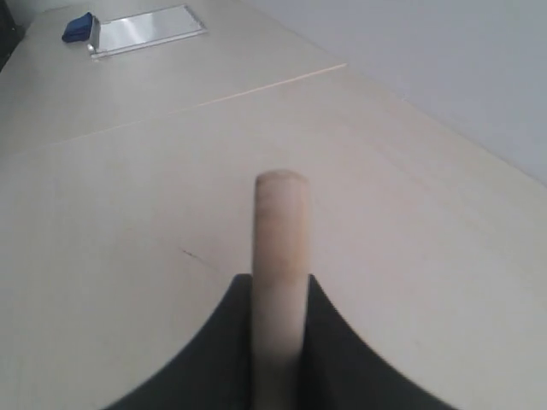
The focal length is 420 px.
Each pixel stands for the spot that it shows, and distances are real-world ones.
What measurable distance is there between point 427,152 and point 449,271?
18.9 cm

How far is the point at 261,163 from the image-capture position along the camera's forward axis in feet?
1.775

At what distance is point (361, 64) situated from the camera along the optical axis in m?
0.712

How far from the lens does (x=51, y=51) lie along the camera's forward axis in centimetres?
115.4

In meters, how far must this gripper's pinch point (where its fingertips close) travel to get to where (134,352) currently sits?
0.265

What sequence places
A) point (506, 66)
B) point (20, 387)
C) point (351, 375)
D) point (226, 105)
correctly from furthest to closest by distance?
point (226, 105) → point (506, 66) → point (20, 387) → point (351, 375)

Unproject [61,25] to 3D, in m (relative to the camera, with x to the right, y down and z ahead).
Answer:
(-0.702, -0.541, 1.418)

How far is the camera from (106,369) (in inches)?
13.04

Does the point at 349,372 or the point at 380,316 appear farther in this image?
the point at 380,316

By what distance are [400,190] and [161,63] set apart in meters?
0.671

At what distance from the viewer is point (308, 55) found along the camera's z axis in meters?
0.834

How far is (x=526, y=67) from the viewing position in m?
0.401

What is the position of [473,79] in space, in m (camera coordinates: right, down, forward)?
(0.225, -0.120, 0.474)

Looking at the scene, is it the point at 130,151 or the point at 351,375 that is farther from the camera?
the point at 130,151

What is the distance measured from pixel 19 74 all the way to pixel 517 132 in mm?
1068

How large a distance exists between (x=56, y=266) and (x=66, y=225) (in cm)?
7.2

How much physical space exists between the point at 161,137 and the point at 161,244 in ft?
0.815

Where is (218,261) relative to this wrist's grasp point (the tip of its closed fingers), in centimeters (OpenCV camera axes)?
(-5.1, 4.0, 28.9)

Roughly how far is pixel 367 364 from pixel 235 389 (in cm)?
2.4

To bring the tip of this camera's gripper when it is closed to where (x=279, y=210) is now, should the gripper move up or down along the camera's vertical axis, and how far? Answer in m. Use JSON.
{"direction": "up", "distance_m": 0.027}

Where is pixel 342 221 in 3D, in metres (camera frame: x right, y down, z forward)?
(0.072, 0.035, 0.430)

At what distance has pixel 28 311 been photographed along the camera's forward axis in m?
0.392

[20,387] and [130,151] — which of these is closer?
[20,387]

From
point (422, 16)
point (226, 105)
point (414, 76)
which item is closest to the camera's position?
point (422, 16)

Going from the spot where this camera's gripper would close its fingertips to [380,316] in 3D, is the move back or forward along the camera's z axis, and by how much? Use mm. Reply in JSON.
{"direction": "forward", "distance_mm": 215}

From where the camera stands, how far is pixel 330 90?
0.689 metres

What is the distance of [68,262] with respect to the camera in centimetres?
44.0
